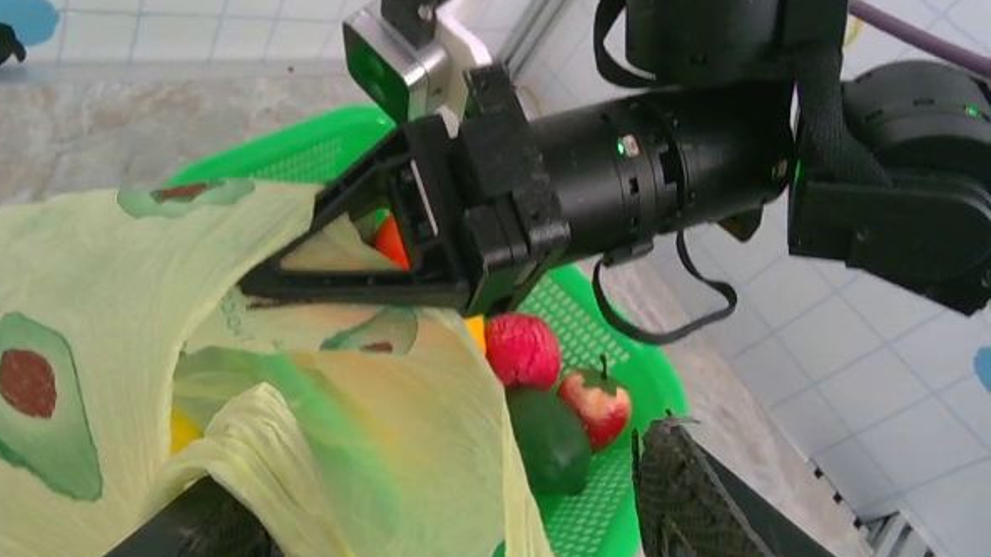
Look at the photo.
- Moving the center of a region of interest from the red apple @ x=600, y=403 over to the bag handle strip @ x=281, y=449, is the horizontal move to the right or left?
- Left
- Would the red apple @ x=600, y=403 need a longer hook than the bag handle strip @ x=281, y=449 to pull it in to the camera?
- Yes
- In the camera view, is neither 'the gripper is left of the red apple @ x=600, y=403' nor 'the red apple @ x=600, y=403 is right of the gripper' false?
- Yes
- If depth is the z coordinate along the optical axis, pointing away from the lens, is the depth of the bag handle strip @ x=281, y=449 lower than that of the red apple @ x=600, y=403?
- Yes
